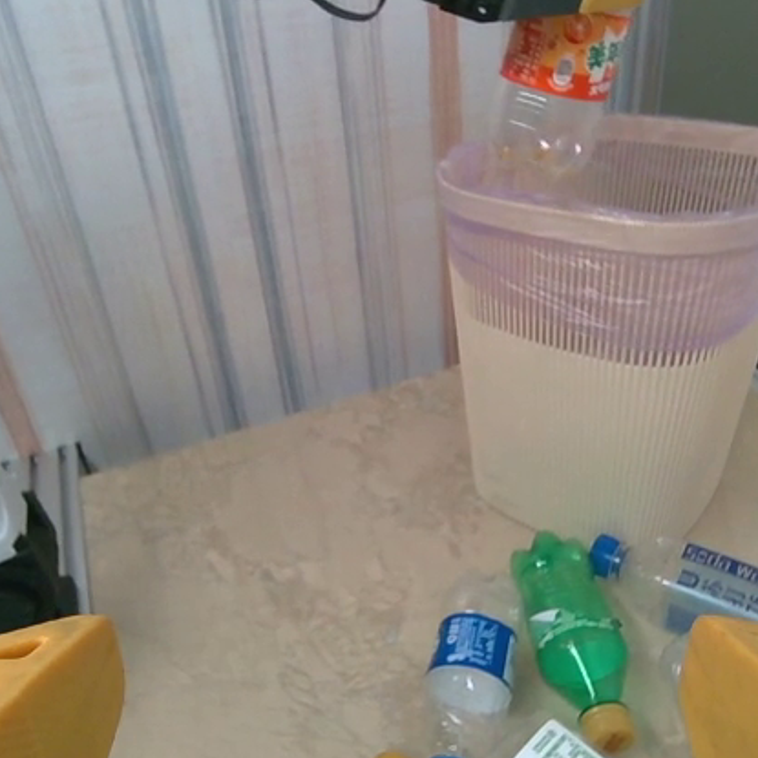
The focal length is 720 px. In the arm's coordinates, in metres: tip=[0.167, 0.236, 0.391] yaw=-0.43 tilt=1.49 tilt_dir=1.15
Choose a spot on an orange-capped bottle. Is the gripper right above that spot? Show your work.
Orange-capped bottle: pixel (556, 103)
Going straight down, the gripper lands: below the image
Offset right in the image ≈ 0.083 m
Offset up in the image ≈ 0.357 m
Image right, in the arm's axes = (cos(yaw), sin(yaw)) = (cos(-0.43), sin(-0.43)) = (0.909, -0.417)
Image up, in the arm's axes = (-sin(yaw), cos(yaw)) = (0.417, 0.909)
Move = offset right × image right + offset up × image up = 0.083 × (0.909, -0.417) + 0.357 × (0.417, 0.909) = (0.224, 0.290) m
Goal = tip + move = (0.167, 0.236) + (0.224, 0.290) = (0.391, 0.526) m
Distance to move = √(0.224² + 0.290²) = 0.366 m
Lined up (within 0.02 m)? 0.366 ≥ 0.02, so no
